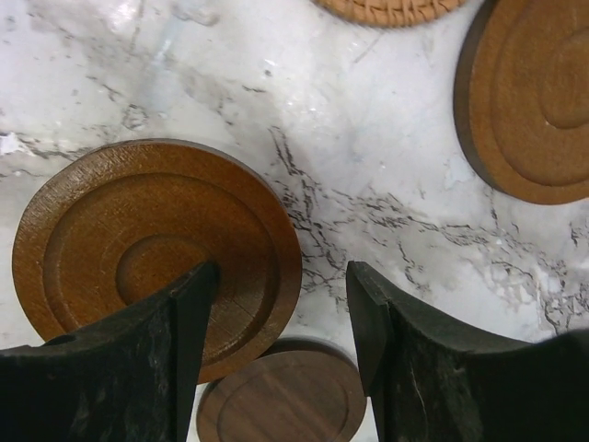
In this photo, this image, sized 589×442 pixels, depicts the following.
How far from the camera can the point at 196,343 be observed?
0.397 feet

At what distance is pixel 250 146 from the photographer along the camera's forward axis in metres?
0.142

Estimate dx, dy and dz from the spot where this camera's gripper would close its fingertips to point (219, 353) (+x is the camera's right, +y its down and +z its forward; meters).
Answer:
(-0.028, 0.041, 0.014)

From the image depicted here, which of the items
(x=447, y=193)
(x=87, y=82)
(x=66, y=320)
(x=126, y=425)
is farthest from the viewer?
(x=447, y=193)

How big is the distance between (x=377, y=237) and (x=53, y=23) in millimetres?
146

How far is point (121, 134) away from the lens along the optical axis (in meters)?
0.132

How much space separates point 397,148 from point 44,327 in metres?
0.162

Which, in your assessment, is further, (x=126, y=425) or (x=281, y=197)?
(x=281, y=197)

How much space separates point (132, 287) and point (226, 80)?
0.295 feet

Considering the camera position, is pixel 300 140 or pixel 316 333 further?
pixel 316 333

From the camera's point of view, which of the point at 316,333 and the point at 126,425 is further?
the point at 316,333

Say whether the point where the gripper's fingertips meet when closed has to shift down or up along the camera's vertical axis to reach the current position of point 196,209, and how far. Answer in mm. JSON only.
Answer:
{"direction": "up", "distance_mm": 23}

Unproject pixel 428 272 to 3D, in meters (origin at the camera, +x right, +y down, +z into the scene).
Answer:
(0.066, 0.025, 0.181)

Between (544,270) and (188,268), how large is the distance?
0.186m

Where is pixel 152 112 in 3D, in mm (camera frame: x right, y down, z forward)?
(-52, -40, 131)

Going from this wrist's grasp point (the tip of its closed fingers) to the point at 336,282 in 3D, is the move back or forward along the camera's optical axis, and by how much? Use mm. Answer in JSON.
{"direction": "forward", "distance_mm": 23}

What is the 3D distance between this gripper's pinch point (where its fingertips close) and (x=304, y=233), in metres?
0.020

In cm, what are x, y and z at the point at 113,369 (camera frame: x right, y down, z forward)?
(-3.3, 2.7, 6.5)

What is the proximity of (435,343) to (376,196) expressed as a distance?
103mm

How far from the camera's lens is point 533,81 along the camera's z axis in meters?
0.148

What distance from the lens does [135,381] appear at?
0.244ft

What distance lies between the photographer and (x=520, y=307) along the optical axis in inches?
7.95

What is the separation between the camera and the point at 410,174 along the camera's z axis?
16.0 centimetres

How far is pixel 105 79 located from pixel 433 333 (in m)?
0.129

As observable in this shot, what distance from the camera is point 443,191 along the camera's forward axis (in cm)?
16.6

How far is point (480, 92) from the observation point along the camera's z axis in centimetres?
14.2

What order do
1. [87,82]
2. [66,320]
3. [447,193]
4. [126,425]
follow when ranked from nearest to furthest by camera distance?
1. [126,425]
2. [87,82]
3. [66,320]
4. [447,193]
